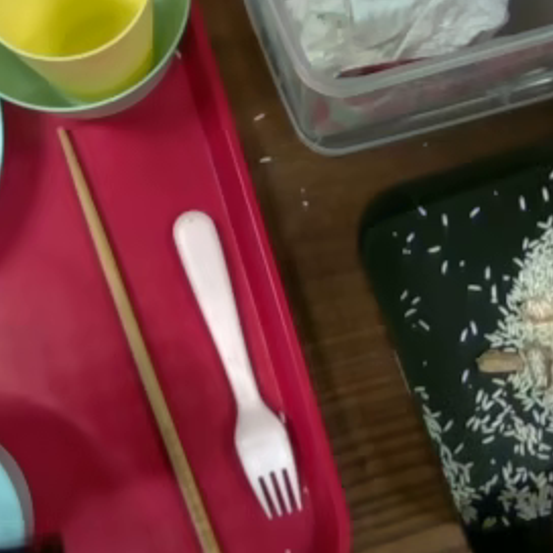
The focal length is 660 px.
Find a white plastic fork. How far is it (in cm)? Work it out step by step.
Pixel: (265, 448)
Endpoints: (186, 215), (285, 514)
Apparent size = √((285 - 186)² + (514 - 215)²) = 315 px
Actual size ≈ 15.7 cm
Distance = focal length × actual size / apparent size = 660 × 15.7 / 315 = 32.9 cm
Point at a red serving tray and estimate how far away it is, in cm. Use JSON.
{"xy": [7, 338], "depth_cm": 34.2}
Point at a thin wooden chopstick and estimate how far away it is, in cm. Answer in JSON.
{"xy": [155, 397], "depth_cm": 33.1}
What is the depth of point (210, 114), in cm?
34.5
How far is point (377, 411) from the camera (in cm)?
33.4
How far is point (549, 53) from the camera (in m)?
0.281
